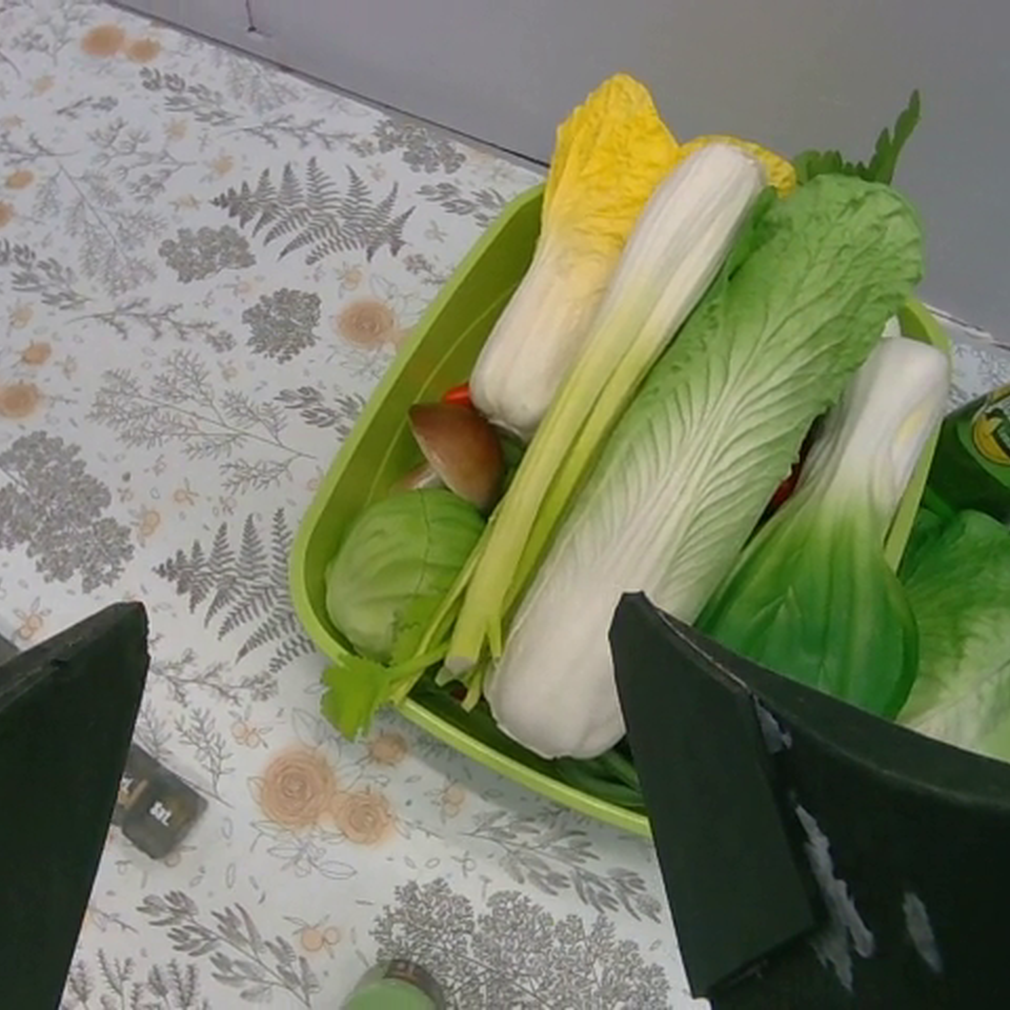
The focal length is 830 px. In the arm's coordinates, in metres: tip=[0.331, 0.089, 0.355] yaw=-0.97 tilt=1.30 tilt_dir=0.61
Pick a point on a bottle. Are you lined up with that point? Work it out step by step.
Bottle: pixel (998, 453)
Where the gripper would land if it went straight down: (426, 802)
Offset right in the picture ~ 0.287 m
Offset up in the picture ~ 0.150 m
Picture right, in the arm's axes = (cos(yaw), sin(yaw)) = (cos(-0.97), sin(-0.97)) = (0.565, -0.825)
Picture up, in the arm's axes = (-sin(yaw), cos(yaw)) = (0.825, 0.565)
Move = offset right * picture right + offset up * picture up = 0.287 * (0.565, -0.825) + 0.150 * (0.825, 0.565) = (0.286, -0.152) m
New position = tip + move = (0.331, 0.089) + (0.286, -0.152) = (0.617, -0.063) m
Distance to move = sqrt(0.286**2 + (-0.152)**2) = 0.324 m
Lined up (within 0.02 m)? 0.324 >= 0.02, so no
